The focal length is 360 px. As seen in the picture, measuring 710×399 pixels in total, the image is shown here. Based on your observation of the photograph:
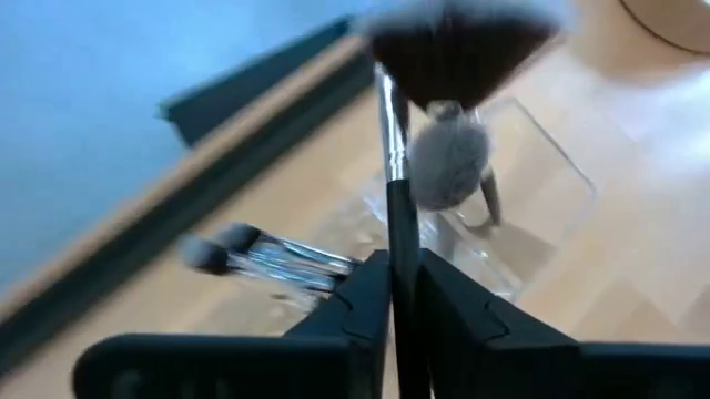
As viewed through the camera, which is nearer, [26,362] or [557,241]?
[26,362]

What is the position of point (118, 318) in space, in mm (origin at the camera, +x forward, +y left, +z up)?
(178, 120, -58)

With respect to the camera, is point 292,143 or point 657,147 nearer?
point 292,143

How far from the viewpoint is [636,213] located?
23.5 cm

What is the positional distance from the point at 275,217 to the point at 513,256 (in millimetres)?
142

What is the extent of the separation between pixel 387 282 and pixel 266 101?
157 millimetres

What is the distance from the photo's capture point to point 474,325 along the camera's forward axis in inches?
2.41

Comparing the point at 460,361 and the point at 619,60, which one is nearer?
the point at 460,361

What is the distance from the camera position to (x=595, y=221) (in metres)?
0.229

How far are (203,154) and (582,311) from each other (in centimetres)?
23.9

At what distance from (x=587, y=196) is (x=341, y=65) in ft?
0.585

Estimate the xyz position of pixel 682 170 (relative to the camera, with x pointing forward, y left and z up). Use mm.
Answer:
(248, -226, 23)

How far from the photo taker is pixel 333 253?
0.641ft

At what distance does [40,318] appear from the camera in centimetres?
16.5

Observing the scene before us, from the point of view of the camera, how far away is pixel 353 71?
0.218 meters

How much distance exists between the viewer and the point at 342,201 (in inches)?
8.06

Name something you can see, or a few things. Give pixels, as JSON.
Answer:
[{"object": "brush", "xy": [391, 156]}]

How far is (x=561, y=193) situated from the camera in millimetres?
230
